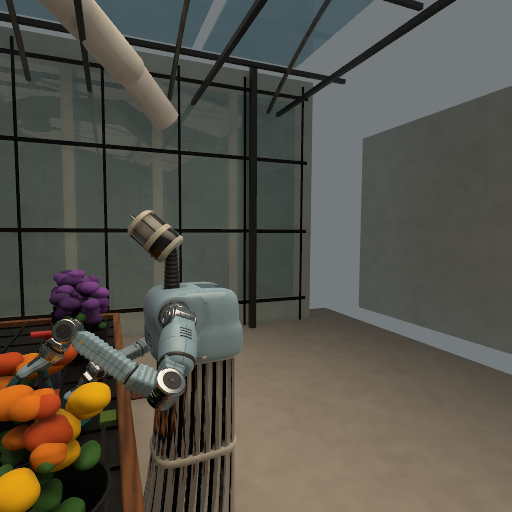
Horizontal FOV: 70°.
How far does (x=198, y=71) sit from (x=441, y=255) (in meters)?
4.772

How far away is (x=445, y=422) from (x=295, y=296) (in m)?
3.630

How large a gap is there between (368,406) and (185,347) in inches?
108.59

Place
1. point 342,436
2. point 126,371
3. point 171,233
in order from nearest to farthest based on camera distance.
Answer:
point 126,371, point 171,233, point 342,436

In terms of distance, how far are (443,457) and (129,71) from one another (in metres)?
4.822

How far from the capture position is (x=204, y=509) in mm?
1489

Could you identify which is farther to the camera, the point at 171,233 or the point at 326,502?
the point at 326,502

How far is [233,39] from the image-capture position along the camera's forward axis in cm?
365.8

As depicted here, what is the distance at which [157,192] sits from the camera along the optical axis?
216.44 inches

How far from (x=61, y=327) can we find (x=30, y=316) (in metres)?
4.763

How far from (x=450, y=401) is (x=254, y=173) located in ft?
13.292

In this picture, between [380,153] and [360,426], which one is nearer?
[360,426]

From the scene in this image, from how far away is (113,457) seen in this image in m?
1.375

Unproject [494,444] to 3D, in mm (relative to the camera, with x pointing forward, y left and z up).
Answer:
(2751, -1810, -1430)

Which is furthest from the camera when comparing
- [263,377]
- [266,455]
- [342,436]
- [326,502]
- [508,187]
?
[508,187]

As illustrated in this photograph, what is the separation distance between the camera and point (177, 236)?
1453mm

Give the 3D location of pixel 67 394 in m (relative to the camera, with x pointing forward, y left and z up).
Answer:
(1.573, 0.818, -0.601)

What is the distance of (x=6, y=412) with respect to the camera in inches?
32.93

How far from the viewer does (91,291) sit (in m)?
2.354

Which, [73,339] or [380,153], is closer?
[73,339]

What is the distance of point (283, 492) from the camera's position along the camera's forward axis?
2.236m

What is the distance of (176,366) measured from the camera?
110.1 cm

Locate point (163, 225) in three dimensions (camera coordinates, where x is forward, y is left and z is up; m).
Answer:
(1.438, 0.367, 0.121)
